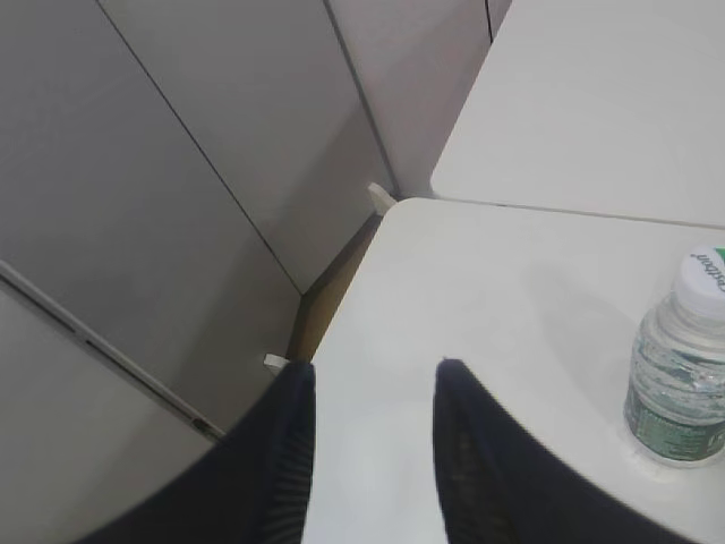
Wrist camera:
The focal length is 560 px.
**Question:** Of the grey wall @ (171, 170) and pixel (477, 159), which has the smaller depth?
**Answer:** pixel (477, 159)

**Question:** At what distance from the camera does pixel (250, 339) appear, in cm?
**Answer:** roughly 118.5 cm

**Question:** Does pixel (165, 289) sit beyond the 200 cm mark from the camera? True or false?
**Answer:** false

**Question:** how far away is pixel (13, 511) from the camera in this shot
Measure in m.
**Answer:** roughly 0.735 m

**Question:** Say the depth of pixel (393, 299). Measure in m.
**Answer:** roughly 0.506 m

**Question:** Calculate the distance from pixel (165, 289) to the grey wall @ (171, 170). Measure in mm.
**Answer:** roughly 207 mm

